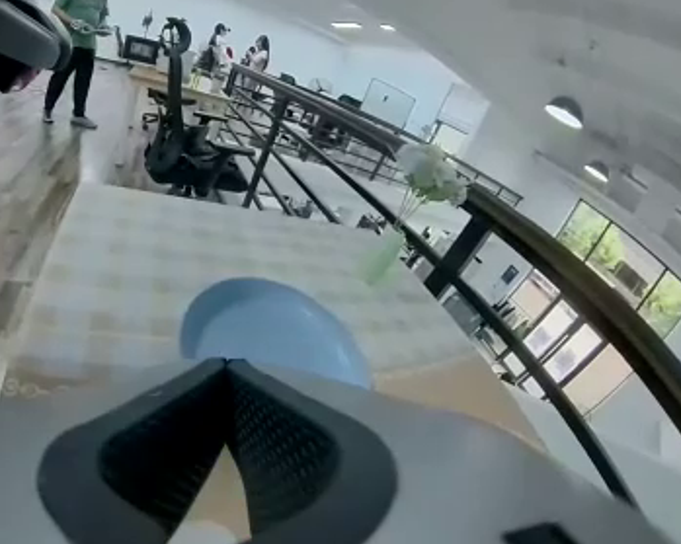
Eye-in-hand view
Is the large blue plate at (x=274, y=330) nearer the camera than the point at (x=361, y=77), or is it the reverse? large blue plate at (x=274, y=330)
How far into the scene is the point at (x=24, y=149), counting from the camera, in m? 1.215
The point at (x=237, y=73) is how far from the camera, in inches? 90.7
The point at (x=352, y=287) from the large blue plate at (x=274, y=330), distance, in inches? 9.2
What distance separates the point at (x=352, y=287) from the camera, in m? 0.611
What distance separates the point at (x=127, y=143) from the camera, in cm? 206.6
